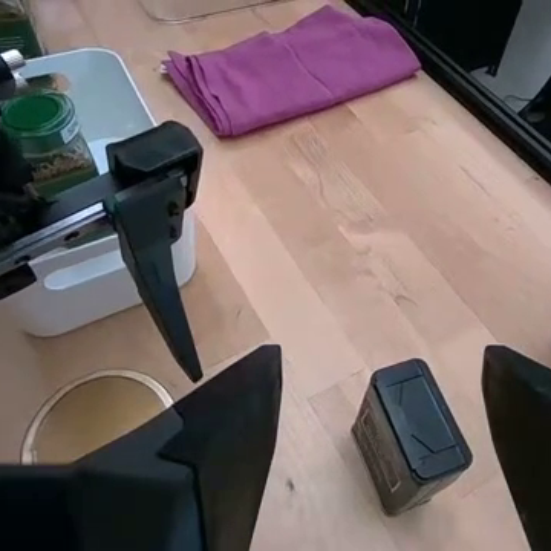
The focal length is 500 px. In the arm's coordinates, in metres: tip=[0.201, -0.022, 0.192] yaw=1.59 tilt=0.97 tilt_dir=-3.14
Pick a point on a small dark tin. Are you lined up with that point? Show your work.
Small dark tin: at (410, 433)
Where the gripper would land if lowered vertically: (341, 522)
Gap right in the picture ≈ 0.029 m
Gap up in the picture ≈ 0.025 m
Picture right, in the arm's axes = (cos(yaw), sin(yaw)) = (cos(1.59), sin(1.59)) = (-0.019, 1.000)
Picture up, in the arm's axes = (-sin(yaw), cos(yaw)) = (-1.000, -0.019)
Move = gap right × picture right + gap up × picture up = 0.029 × (-0.019, 1.000) + 0.025 × (-1.000, -0.019) = (-0.026, 0.029) m
Goal = tip + move = (0.201, -0.022) + (-0.026, 0.029) = (0.175, 0.007) m
Distance to move = √((-0.026)² + 0.029²) = 0.039 m
Lined up (within 0.02 m)? 0.039 ≥ 0.02, so no
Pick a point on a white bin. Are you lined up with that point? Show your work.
White bin: at (88, 294)
Where the gripper would land if lowered vertically: (341, 522)
Gap right in the picture ≈ -0.161 m
Gap up in the picture ≈ 0.120 m
Picture right, in the arm's axes = (cos(yaw), sin(yaw)) = (cos(1.59), sin(1.59)) = (-0.019, 1.000)
Picture up, in the arm's axes = (-sin(yaw), cos(yaw)) = (-1.000, -0.019)
Move = gap right × picture right + gap up × picture up = -0.161 × (-0.019, 1.000) + 0.120 × (-1.000, -0.019) = (-0.117, -0.163) m
Goal = tip + move = (0.201, -0.022) + (-0.117, -0.163) = (0.084, -0.185) m
Distance to move = √((-0.117)² + (-0.163)²) = 0.201 m
Lined up (within 0.02 m)? 0.201 ≥ 0.02, so no
